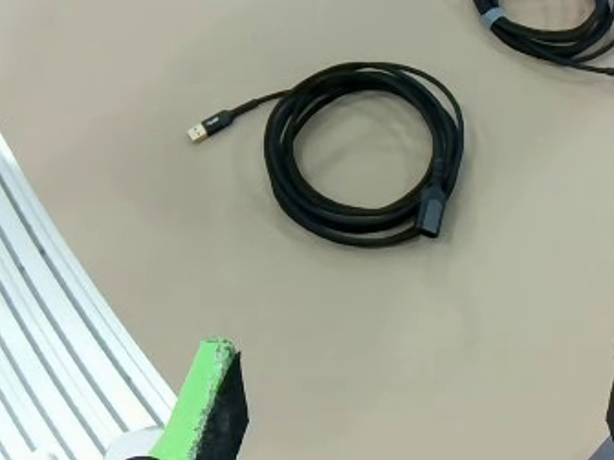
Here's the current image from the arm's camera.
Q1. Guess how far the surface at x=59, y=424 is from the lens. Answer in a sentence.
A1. In this image, the depth of the surface at x=59, y=424 is roughly 58.5 cm.

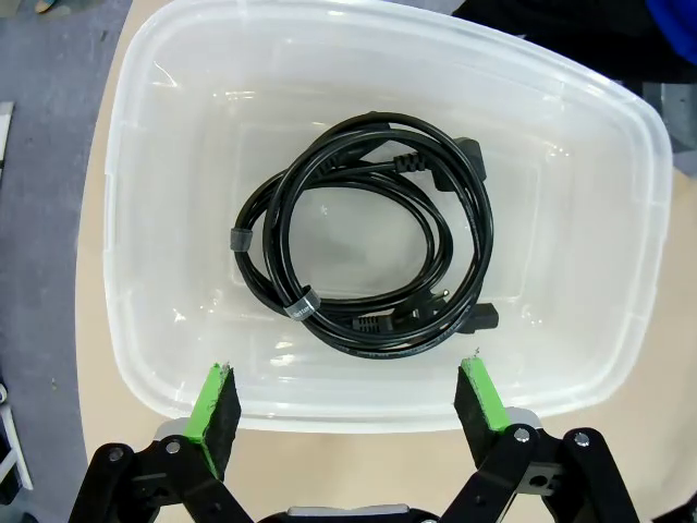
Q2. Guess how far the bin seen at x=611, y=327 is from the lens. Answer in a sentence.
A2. In this image, the depth of the bin seen at x=611, y=327 is roughly 24.1 cm.

